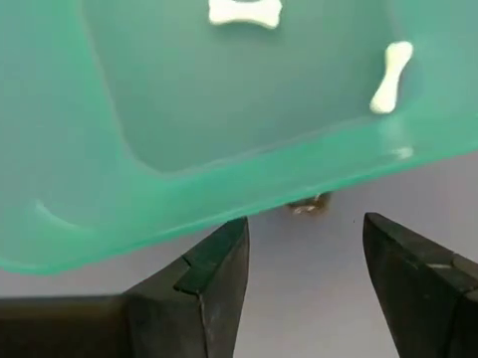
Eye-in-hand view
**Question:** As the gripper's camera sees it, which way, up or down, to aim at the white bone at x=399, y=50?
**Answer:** Up

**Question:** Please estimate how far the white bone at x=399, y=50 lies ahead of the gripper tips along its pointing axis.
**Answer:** Roughly 2.9 centimeters

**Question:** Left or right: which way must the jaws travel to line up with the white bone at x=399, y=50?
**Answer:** Right

